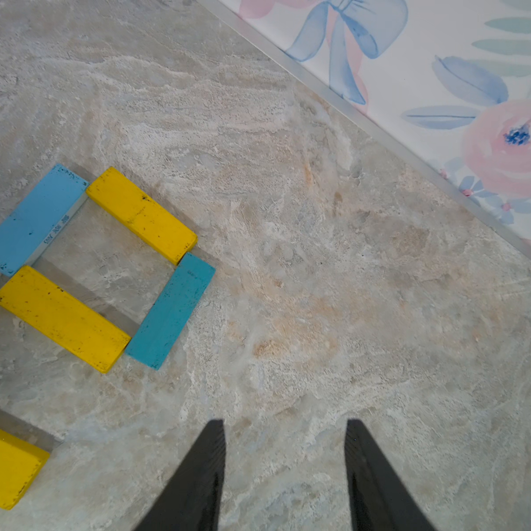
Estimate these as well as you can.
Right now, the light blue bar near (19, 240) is 24.7 cm from the gripper tips.
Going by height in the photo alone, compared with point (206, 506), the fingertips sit higher.
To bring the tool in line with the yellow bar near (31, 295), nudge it left.
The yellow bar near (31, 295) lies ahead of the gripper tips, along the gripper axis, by 12.0 cm.
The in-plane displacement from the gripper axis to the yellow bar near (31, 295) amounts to 18.9 cm to the left and 2.7 cm down.
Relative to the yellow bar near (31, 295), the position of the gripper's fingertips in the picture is lower.
